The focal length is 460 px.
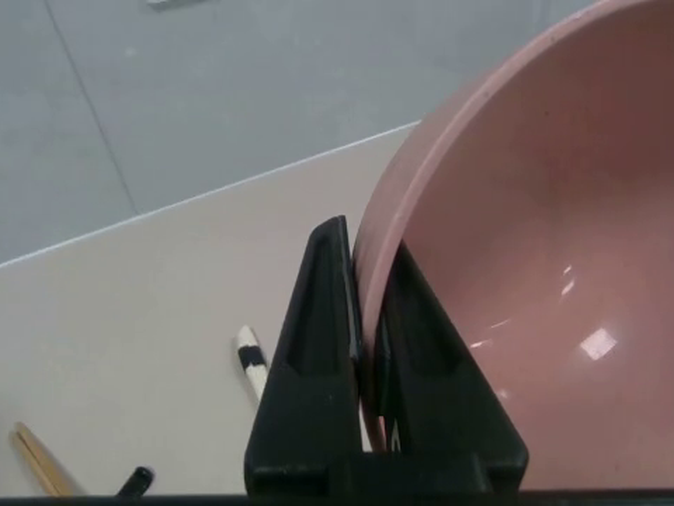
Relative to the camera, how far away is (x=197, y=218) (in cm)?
61.2

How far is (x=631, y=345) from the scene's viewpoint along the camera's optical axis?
0.484 feet

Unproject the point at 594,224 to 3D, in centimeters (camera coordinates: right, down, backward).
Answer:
(8.1, -0.9, -14.7)

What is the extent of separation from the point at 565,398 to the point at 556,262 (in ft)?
0.141

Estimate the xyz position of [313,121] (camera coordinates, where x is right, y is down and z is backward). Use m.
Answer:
(-0.034, -0.193, -0.676)

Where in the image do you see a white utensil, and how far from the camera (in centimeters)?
(249, 361), 41.7 centimeters

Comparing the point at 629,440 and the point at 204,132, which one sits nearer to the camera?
the point at 629,440

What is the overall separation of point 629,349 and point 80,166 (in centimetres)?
59.1

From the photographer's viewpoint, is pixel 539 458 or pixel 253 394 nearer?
pixel 539 458

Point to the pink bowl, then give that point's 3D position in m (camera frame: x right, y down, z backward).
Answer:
(590, 267), at (0.082, 0.005, -0.150)

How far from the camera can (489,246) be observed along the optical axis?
0.139 metres

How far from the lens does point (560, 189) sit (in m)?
0.139

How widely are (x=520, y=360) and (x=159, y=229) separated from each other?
0.539 m

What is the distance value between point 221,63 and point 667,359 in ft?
1.823

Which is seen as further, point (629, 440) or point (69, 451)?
point (69, 451)

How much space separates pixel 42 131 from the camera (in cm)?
51.1

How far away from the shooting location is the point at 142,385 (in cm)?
41.9

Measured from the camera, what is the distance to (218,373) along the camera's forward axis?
428mm

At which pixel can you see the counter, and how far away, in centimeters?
(127,323), 47.7 centimeters

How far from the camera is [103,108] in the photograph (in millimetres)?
528
